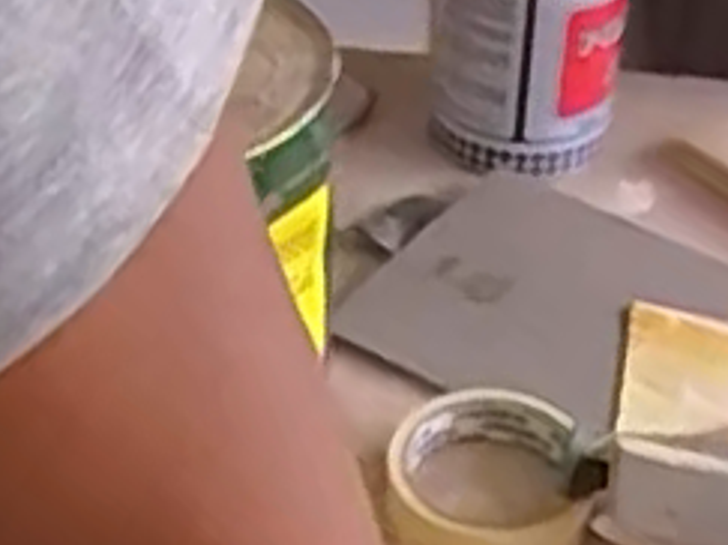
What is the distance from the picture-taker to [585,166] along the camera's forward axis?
941mm

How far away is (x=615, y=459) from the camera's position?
681mm

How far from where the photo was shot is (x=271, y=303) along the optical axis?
0.29 meters

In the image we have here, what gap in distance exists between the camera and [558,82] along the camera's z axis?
903mm

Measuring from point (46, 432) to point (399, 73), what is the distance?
0.71 metres

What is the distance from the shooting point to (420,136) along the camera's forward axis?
0.95 meters

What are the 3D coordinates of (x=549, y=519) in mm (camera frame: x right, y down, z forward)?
(79, 105, 711)

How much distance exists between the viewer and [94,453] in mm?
262

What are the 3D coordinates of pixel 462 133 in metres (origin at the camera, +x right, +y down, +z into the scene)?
(0.055, -0.078, 0.931)

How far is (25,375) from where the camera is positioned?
25.7 cm

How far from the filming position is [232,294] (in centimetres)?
27.7

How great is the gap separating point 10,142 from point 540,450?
544mm

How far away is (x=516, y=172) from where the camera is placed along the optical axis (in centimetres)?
92.9

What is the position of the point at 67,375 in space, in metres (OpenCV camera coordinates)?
(-0.045, 0.016, 0.258)
